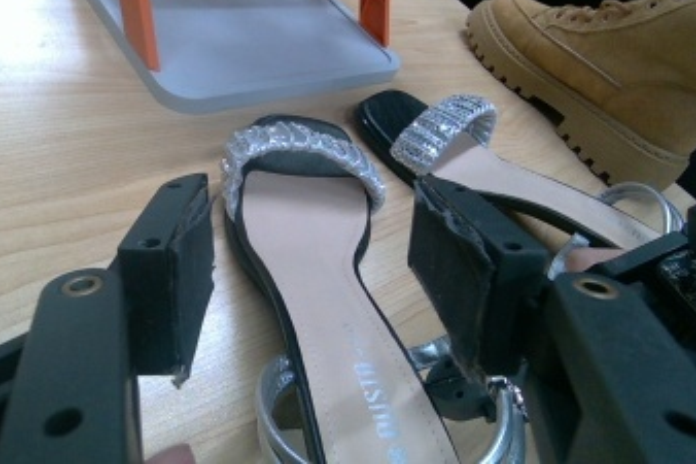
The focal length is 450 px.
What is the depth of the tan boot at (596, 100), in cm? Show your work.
Actual size ≈ 15.5 cm
Edges: (593, 9), (600, 174)
Apparent size = sqrt((600 - 593)^2 + (174 - 9)^2) = 165 px
Depth = focal length * actual size / apparent size = 450 * 15.5 / 165 = 42.3 cm
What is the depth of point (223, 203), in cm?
25.0
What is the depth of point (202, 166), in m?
0.26
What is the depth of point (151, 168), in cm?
24.9
